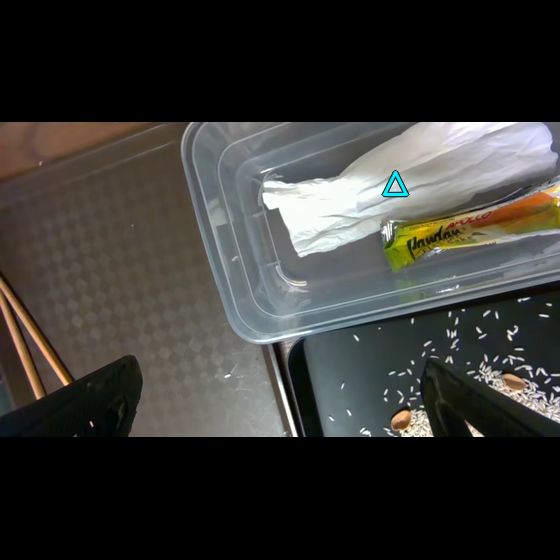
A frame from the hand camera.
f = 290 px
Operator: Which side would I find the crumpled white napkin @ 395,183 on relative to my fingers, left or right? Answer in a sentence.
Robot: With the gripper as reference, the crumpled white napkin @ 395,183 sits to the right.
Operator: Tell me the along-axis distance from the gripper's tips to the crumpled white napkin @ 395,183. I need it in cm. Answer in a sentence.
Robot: The forward offset of the crumpled white napkin @ 395,183 from the gripper's fingertips along the gripper's pointing direction is 15.6 cm.
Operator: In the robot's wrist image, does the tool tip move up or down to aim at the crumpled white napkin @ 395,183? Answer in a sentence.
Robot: Judging by the wrist camera, the tool tip reaches alignment with the crumpled white napkin @ 395,183 by moving up.
